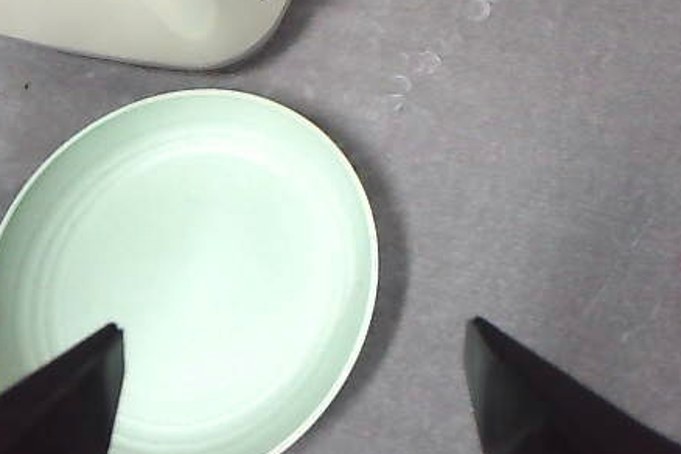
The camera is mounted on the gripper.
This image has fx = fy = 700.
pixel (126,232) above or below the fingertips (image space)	above
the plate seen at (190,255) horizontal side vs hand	left
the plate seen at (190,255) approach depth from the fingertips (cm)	21.8
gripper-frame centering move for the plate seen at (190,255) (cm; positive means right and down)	(-5.4, 9.8)
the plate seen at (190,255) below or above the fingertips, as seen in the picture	above
